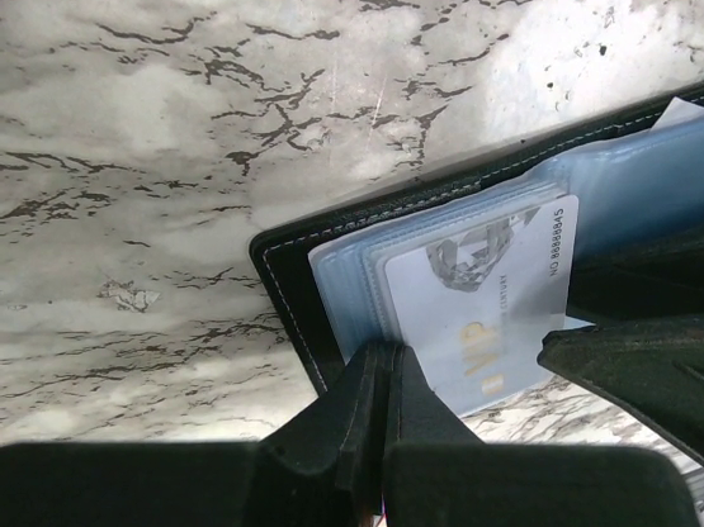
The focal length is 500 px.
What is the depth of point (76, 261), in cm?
10.3
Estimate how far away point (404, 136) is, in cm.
11.4
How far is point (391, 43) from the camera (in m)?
0.099
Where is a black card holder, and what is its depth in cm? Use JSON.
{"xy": [280, 250], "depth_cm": 11.8}
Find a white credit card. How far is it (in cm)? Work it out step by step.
Pixel: (477, 294)
Endpoints: (403, 341), (567, 287)
Size in pixels = sqrt((567 - 403)^2 + (341 - 287)^2) = 173 px
Real size: about 5.4 cm
Distance from the camera = focal length * real size / size in pixels = 500 * 5.4 / 173 = 15.6 cm
